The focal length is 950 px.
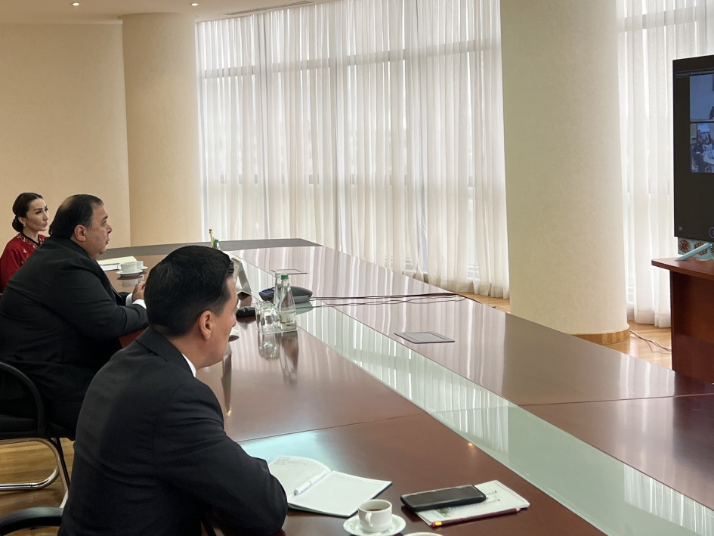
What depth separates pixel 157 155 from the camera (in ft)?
31.0

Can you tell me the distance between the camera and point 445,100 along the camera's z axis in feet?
28.6

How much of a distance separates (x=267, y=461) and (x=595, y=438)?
2.51ft

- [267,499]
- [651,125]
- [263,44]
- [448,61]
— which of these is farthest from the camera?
[263,44]

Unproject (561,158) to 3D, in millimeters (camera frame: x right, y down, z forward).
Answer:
(1372, -737, 6367)

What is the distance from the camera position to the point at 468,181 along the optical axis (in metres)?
8.62

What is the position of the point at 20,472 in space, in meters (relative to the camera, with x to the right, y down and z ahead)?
(-1.52, 0.92, 4.34)

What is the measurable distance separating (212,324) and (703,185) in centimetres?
382

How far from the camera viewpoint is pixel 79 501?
1855 mm

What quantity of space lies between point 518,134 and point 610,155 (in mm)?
635

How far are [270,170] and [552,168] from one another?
457 centimetres

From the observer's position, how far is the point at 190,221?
963cm

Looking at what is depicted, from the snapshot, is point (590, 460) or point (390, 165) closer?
point (590, 460)

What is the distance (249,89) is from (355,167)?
5.35ft

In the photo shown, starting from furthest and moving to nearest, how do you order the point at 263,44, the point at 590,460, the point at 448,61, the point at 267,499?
the point at 263,44, the point at 448,61, the point at 590,460, the point at 267,499

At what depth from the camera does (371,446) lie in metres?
2.18

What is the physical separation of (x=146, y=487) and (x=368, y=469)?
483mm

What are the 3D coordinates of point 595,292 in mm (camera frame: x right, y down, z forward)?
(1650, 172, 6524)

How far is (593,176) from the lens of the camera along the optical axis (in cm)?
639

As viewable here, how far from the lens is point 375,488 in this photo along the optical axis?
190cm

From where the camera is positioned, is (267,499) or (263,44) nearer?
(267,499)

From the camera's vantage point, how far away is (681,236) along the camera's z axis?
5.24m

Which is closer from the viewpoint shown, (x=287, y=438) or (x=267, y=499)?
(x=267, y=499)
